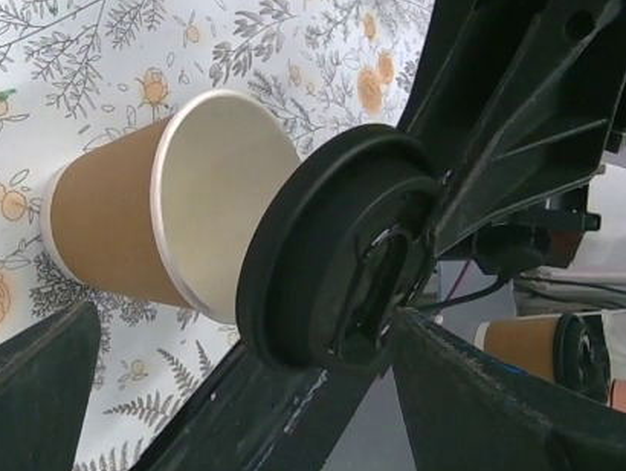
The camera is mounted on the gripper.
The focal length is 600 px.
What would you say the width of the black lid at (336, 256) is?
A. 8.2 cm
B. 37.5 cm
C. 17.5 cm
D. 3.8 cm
A

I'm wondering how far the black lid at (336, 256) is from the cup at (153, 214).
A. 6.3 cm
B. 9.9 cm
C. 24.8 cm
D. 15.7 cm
A

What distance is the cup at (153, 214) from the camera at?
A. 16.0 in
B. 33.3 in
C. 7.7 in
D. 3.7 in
C

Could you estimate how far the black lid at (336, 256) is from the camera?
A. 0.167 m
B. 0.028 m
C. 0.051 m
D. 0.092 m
A

